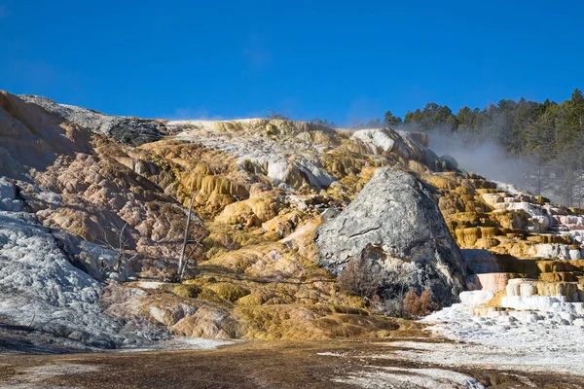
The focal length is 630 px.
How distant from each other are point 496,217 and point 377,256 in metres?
16.5

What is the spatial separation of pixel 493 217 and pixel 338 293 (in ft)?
61.5

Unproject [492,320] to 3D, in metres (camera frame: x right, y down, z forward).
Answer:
(7.47, 4.71, 23.50)

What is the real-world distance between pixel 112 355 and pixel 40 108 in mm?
26359

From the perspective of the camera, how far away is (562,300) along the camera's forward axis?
24938 millimetres

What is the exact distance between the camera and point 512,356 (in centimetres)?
1627

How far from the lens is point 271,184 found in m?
41.1

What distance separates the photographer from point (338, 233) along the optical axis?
101 feet

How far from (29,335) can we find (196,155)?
1056 inches

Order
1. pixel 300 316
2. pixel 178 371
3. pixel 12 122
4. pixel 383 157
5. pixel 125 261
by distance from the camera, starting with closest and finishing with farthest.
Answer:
pixel 178 371
pixel 300 316
pixel 125 261
pixel 12 122
pixel 383 157

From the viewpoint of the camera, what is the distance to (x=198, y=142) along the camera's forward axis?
4547 centimetres

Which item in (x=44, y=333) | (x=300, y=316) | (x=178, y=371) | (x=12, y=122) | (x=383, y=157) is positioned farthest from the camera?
(x=383, y=157)

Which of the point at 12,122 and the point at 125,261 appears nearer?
the point at 125,261

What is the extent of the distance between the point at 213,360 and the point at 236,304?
9.74 meters

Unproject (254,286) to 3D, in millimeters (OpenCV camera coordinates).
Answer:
(-1589, 3899, 26688)

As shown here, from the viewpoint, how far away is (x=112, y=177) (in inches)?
1357

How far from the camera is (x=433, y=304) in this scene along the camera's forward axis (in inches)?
1069

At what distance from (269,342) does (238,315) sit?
130 inches

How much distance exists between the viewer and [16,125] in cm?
3328

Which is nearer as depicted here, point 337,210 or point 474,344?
point 474,344

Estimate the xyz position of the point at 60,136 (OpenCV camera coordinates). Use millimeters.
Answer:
(-13357, -3346, 36375)

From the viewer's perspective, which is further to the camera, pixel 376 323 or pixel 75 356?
pixel 376 323

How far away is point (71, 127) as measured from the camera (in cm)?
3797
